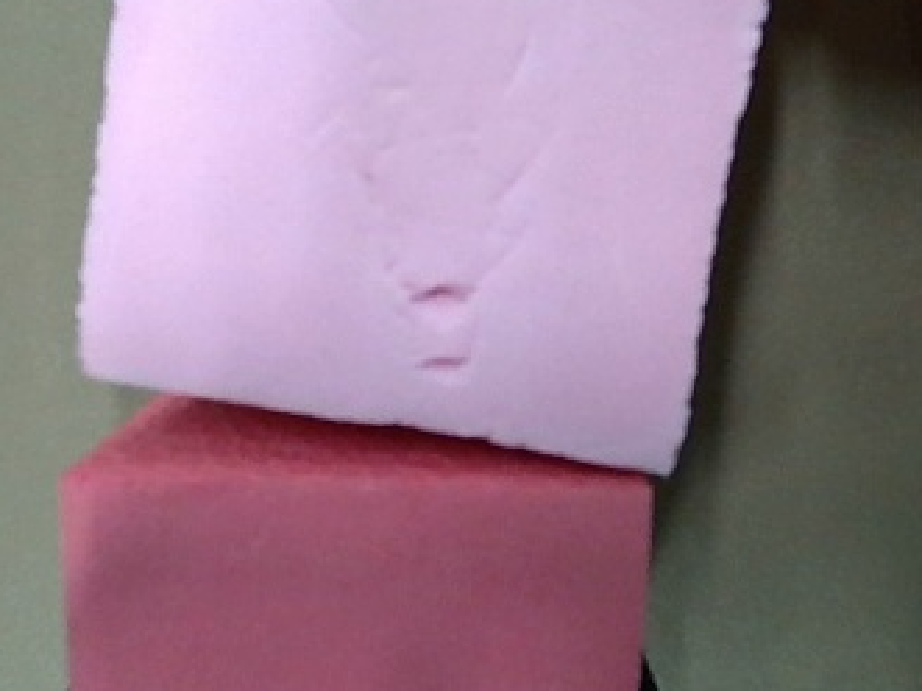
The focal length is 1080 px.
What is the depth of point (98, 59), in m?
0.165
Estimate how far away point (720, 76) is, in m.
0.102
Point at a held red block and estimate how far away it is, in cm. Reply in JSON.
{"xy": [355, 658], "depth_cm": 10.8}
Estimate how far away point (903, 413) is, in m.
0.161
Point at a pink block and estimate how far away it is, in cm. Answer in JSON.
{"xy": [435, 146], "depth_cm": 10.5}
